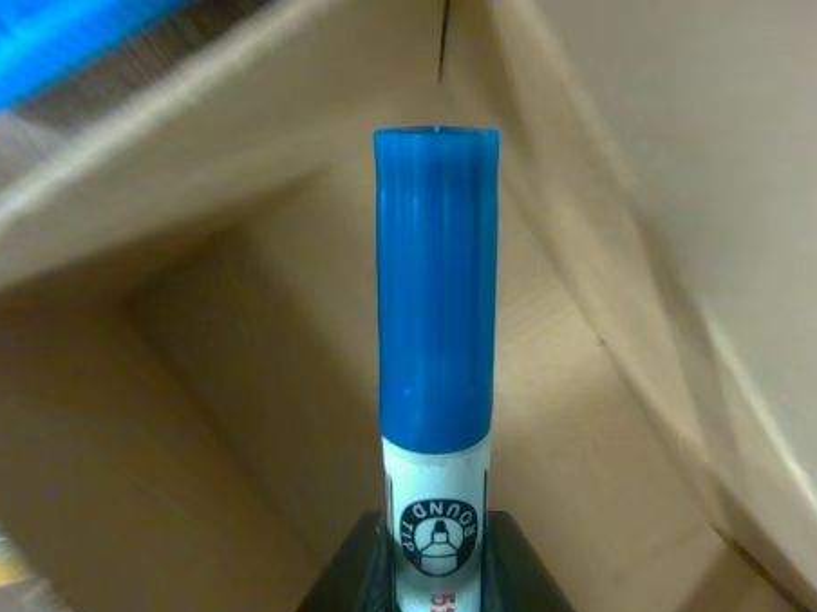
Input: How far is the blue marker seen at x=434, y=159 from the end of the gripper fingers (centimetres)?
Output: Around 6.0 cm.
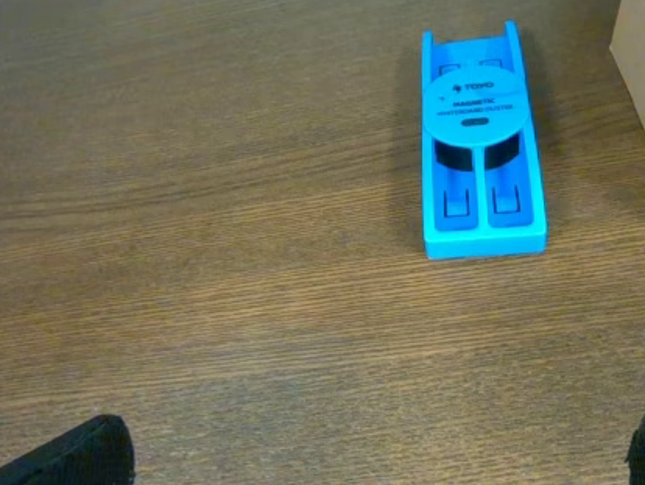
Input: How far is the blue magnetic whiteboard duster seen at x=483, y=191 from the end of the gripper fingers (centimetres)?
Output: Around 14.9 cm.
